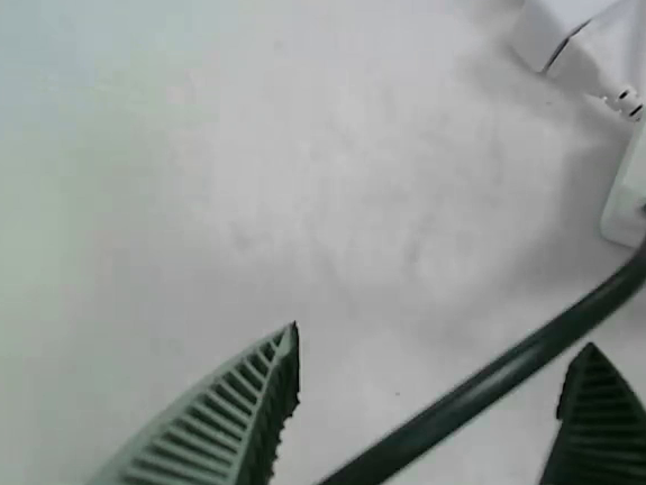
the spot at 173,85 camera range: 23 cm
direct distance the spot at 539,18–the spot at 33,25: 23 cm
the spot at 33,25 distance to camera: 25 cm
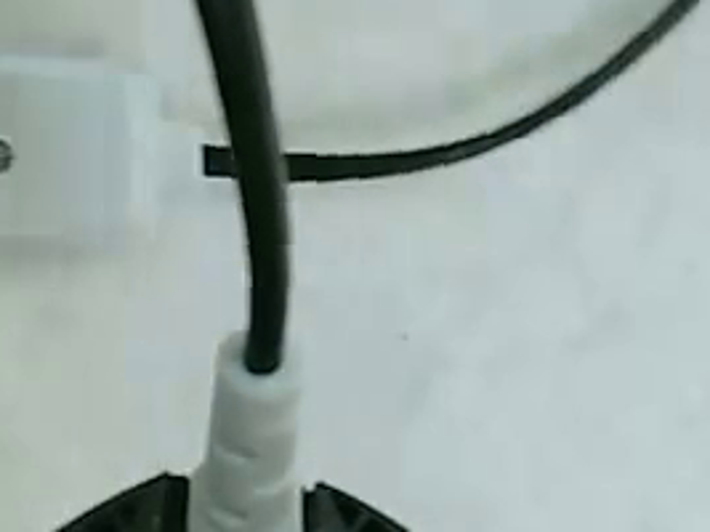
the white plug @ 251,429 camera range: 11 cm
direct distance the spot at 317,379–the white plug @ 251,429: 10 cm
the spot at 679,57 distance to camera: 22 cm
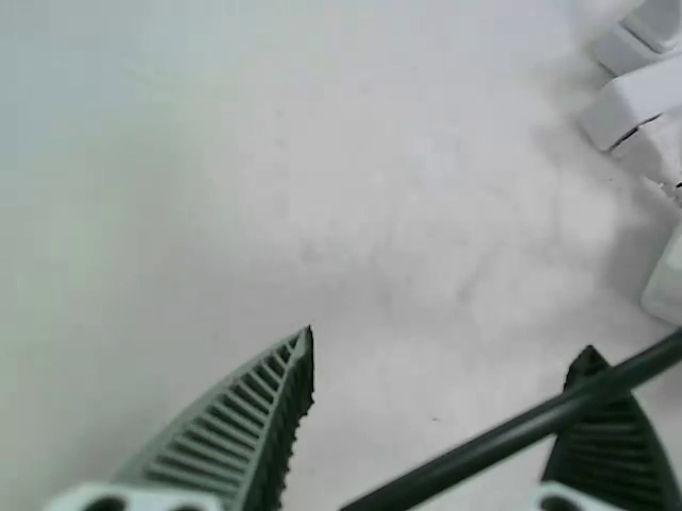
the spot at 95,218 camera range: 22 cm
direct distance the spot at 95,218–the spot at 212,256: 6 cm
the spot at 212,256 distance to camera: 21 cm
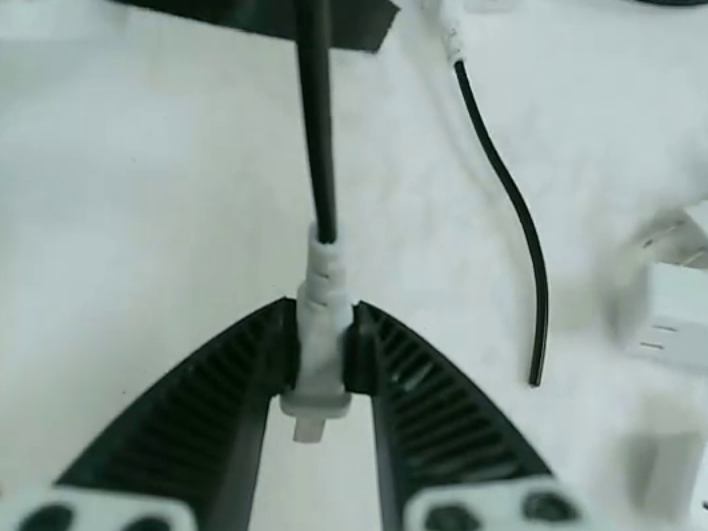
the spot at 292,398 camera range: 13 cm
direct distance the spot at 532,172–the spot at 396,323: 14 cm
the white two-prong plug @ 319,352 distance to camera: 13 cm
